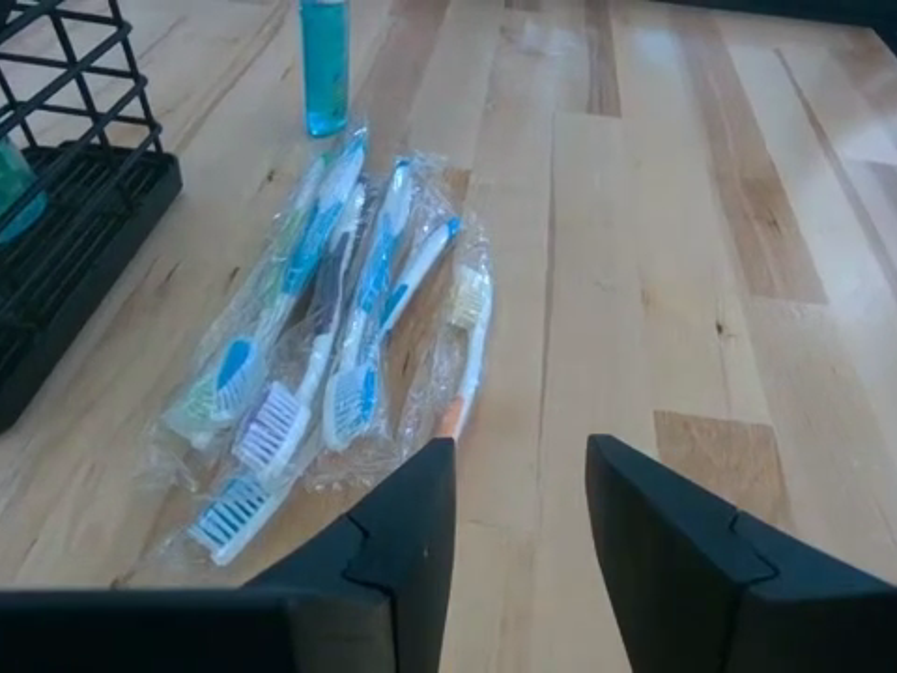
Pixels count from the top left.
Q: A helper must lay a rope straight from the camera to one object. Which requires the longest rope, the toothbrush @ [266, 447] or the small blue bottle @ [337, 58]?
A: The small blue bottle.
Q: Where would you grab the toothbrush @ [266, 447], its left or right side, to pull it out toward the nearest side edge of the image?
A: Left.
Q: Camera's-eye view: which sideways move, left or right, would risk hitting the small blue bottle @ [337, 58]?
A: Left.
